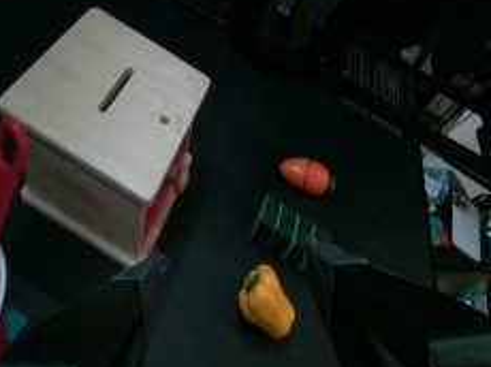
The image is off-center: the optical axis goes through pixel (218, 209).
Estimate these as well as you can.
[request] Using the camera axes x right, y down, z forward, what are the x, y, z coordinates of the yellow pepper in centimetres?
[reply] (4.8, 7.4, 35.9)
